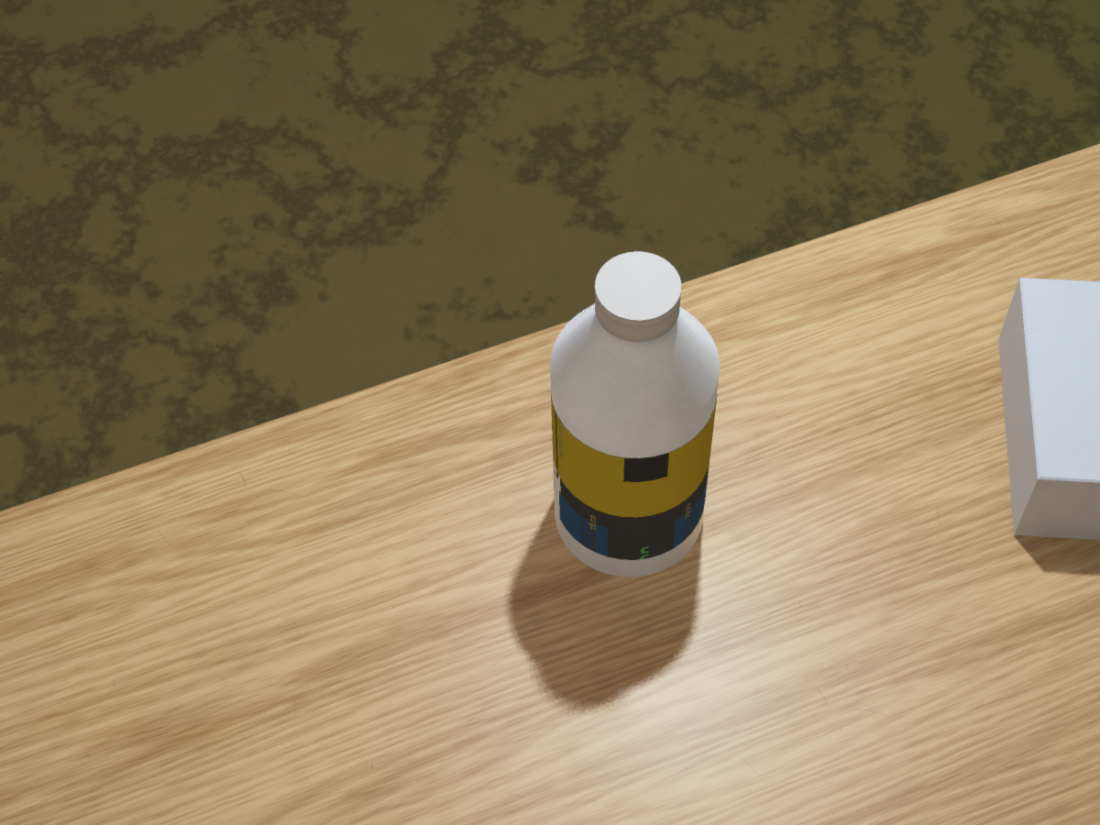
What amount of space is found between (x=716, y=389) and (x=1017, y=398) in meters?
0.165

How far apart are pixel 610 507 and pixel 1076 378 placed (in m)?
0.203

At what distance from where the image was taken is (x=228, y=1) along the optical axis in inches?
82.04

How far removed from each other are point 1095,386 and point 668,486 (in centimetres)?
18.8

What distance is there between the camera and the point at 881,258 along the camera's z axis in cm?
80.3

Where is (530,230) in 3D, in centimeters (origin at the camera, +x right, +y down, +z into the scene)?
(-2.1, -19.8, 188.1)

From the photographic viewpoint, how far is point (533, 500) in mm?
735

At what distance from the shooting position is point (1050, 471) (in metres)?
0.684

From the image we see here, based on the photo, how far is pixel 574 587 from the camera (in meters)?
0.712

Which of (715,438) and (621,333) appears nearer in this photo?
(621,333)

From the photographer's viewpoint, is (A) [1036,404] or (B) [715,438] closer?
(A) [1036,404]

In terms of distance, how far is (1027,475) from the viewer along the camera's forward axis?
70.3cm

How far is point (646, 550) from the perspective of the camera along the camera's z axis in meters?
0.696

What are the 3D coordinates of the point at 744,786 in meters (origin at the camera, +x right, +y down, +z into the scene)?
(0.075, 0.144, 0.664)

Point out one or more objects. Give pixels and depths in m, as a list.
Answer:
- bottle (632,421): 0.621 m

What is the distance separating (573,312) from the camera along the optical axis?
1819 millimetres

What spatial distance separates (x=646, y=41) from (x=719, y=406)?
4.419 feet

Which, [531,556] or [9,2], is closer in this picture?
[531,556]
